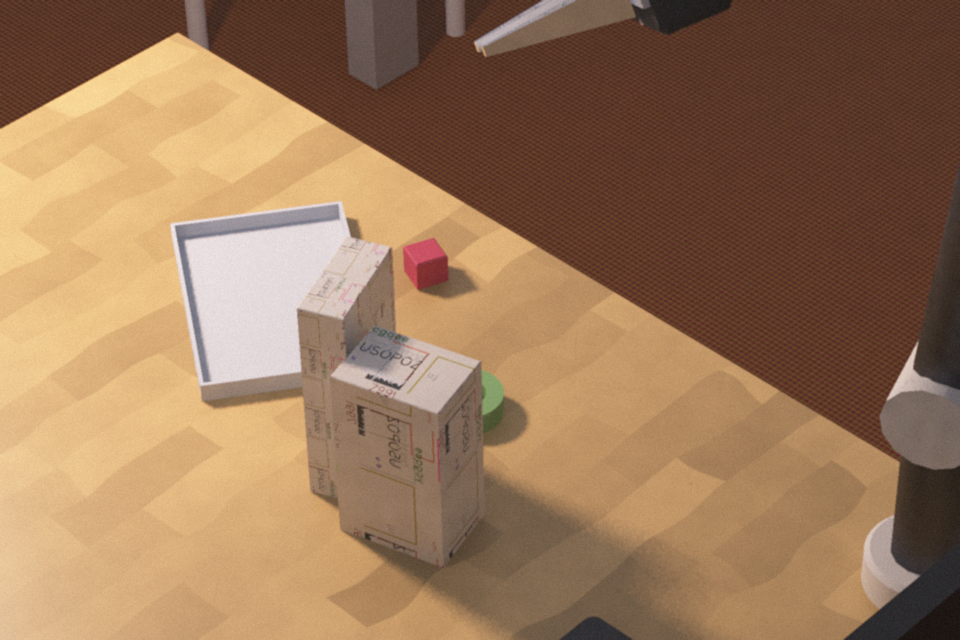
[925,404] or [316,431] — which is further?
[316,431]

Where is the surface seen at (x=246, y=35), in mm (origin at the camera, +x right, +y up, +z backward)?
(-346, 422, -4275)

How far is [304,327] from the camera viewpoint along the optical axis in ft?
6.890

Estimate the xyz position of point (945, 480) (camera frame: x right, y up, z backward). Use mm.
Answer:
(326, -112, -2019)

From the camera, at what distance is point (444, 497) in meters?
2.102

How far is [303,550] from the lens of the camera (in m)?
2.160

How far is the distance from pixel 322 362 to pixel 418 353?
0.074 metres

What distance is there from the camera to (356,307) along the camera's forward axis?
6.888 feet

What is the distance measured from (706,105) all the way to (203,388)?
6.400 feet

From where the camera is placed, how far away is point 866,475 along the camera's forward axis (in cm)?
221.2

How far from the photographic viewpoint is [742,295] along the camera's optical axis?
3.794 m

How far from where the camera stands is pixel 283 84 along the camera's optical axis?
13.706 feet

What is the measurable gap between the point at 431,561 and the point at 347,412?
138mm

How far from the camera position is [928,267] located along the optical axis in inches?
150.89

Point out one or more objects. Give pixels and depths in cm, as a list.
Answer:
- block [425, 263]: 237.6 cm
- tray [252, 292]: 238.9 cm

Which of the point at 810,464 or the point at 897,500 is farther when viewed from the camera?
the point at 810,464

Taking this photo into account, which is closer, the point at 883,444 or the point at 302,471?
the point at 302,471

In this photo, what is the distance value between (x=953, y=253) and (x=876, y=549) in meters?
0.296
